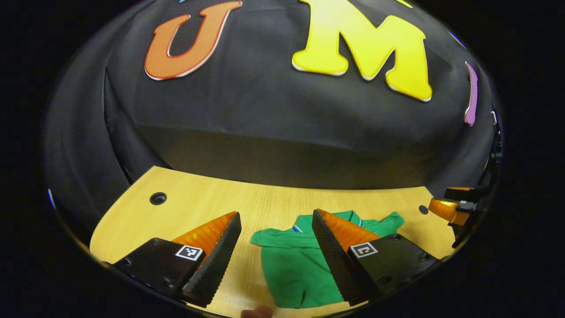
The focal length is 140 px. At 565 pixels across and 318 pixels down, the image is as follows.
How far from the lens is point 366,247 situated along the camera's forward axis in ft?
0.224

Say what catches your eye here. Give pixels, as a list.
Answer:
- wooden tabletop (198, 207)

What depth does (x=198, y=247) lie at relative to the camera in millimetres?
79
